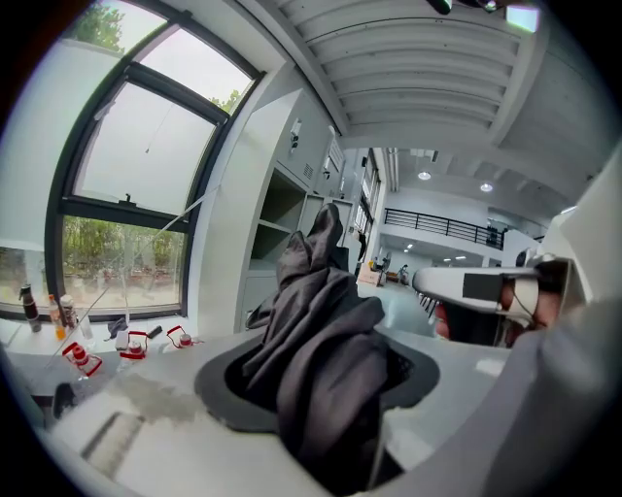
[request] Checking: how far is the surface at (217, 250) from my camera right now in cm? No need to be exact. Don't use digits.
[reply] Sixty-two centimetres.
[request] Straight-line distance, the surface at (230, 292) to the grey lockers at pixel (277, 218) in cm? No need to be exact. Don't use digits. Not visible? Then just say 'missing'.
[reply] Forty-eight centimetres.
